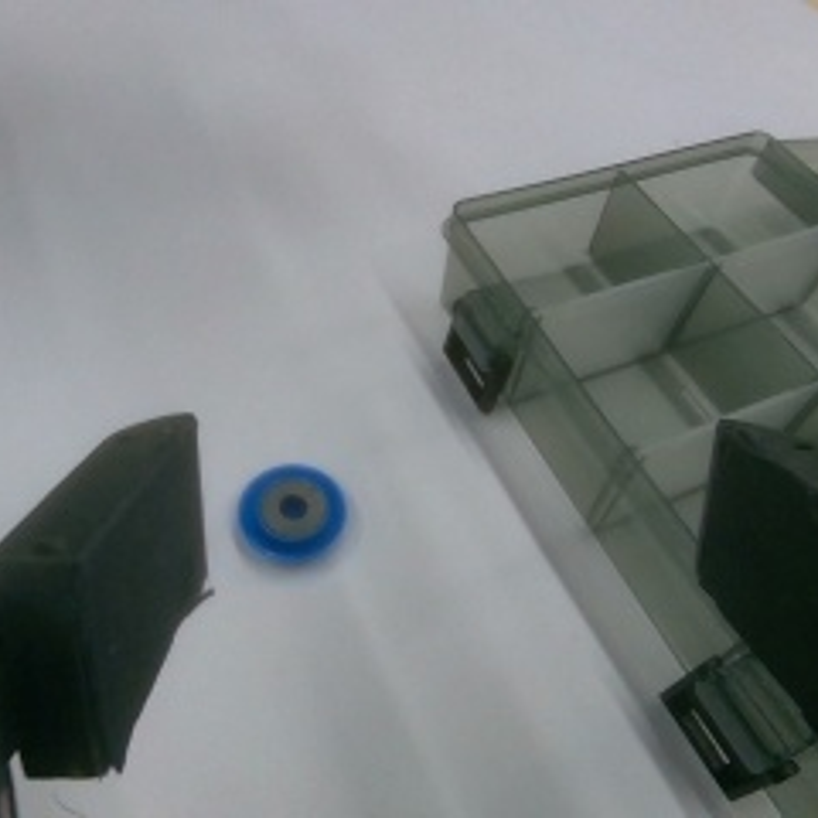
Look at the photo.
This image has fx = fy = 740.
Find the true width of the blue disc at (291, 502). In metres, please.
Close to 0.028m.
